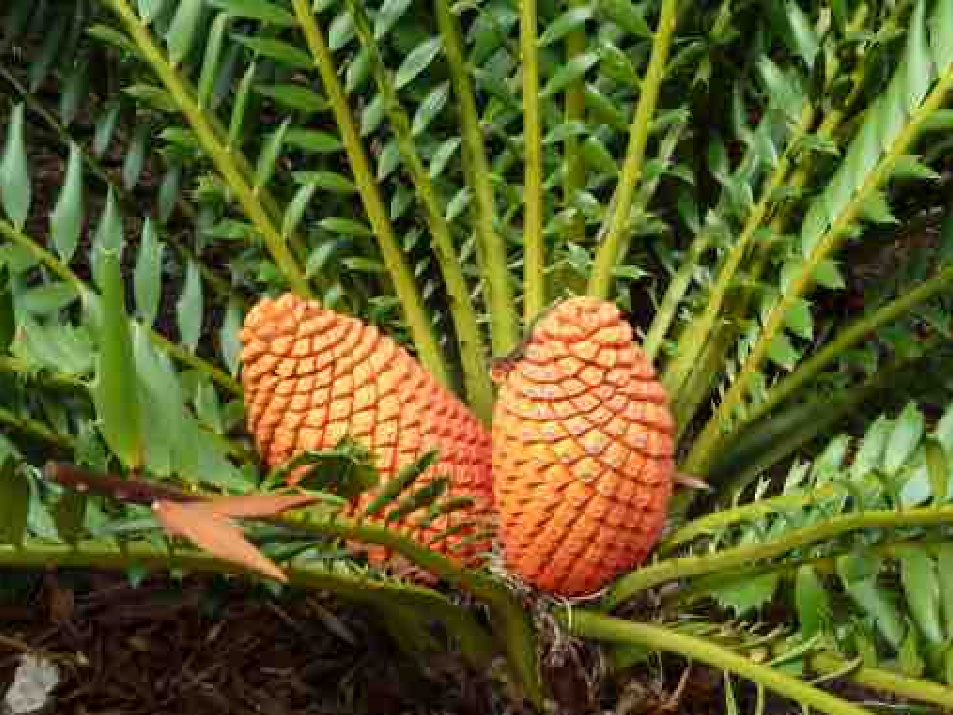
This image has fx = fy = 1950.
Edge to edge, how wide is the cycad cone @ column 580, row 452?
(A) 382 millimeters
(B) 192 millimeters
(B) 192 millimeters
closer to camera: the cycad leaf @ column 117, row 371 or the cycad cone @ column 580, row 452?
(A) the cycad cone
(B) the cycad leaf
(B) the cycad leaf
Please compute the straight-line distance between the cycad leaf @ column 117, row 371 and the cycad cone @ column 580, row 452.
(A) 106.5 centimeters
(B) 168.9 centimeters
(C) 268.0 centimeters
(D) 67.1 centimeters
(D) 67.1 centimeters
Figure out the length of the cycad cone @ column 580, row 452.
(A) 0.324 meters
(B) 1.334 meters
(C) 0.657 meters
(A) 0.324 meters
